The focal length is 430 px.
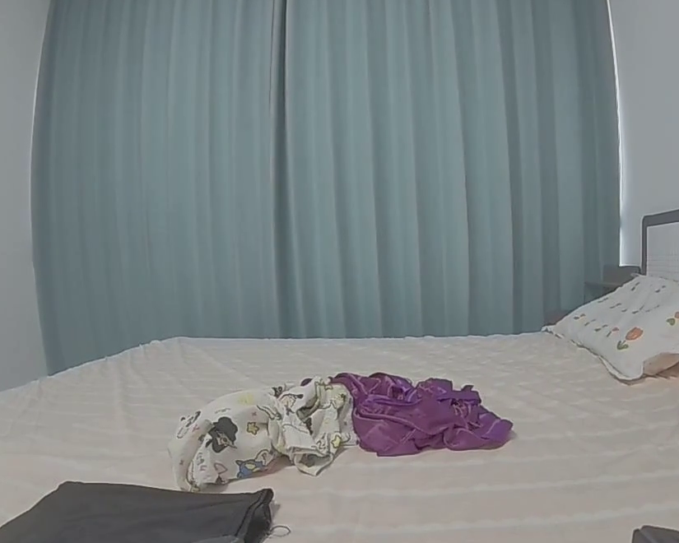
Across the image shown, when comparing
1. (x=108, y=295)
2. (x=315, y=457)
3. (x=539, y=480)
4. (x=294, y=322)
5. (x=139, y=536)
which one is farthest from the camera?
(x=108, y=295)

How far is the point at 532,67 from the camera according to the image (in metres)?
1.776

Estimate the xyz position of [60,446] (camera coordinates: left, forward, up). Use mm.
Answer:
(524, 689, -297)

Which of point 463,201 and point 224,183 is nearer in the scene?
point 463,201

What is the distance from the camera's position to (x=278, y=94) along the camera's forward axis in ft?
6.885

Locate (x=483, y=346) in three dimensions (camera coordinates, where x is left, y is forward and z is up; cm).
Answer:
(-46.6, 131.7, -24.2)

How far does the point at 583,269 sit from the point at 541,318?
12.22 inches

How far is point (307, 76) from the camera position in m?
2.045

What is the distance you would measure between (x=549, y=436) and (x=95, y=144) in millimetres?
2696

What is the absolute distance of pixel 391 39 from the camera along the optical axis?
194.5 cm

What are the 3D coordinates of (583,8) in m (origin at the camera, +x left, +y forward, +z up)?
(-1.104, 1.688, 1.317)

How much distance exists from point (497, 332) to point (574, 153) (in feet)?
3.008

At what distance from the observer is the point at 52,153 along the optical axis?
8.079 feet

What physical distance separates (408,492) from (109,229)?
237.6 cm

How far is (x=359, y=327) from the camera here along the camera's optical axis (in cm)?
201.6

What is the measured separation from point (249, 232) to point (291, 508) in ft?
5.752

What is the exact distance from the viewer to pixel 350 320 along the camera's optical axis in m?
2.025

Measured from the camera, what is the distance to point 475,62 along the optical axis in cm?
184.4

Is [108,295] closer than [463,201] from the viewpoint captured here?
No

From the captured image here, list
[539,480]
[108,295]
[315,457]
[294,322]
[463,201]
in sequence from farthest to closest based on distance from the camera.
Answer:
[108,295] > [294,322] > [463,201] > [315,457] > [539,480]

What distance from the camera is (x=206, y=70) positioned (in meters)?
2.175

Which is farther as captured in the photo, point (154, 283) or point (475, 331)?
point (154, 283)

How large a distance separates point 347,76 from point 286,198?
65.5cm
